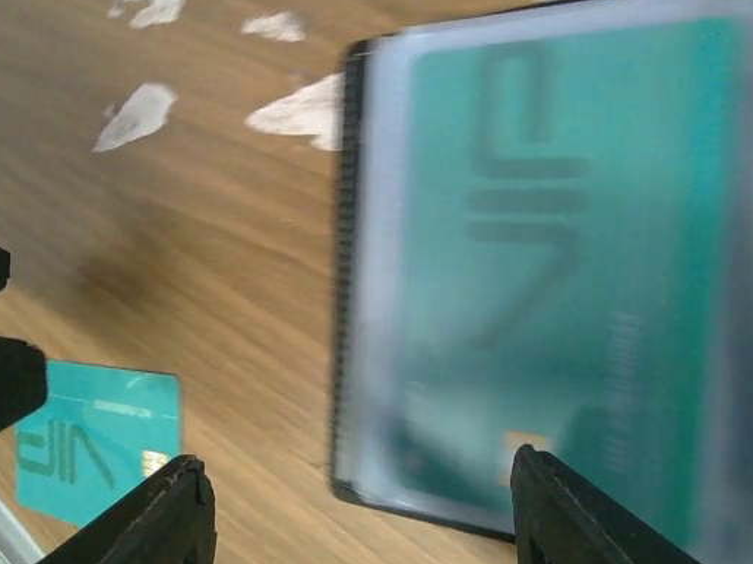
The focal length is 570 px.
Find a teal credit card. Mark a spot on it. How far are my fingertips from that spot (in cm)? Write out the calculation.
Where the fingertips would meet: at (363, 486), depth ≈ 9.6 cm
Teal credit card: at (568, 157), depth ≈ 10.0 cm
Forward = object depth − fingertip depth = 10.0 − 9.6 = 0.4 cm
Right of the fingertips ≈ 3.6 cm
Down from the fingertips ≈ -5.6 cm
Straight-line distance = √(forward² + right² + down²) = √(0.4² + 3.6² + (-5.6)²) = 6.7 cm
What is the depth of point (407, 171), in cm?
11.7
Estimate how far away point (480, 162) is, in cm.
10.9
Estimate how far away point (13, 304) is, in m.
0.207
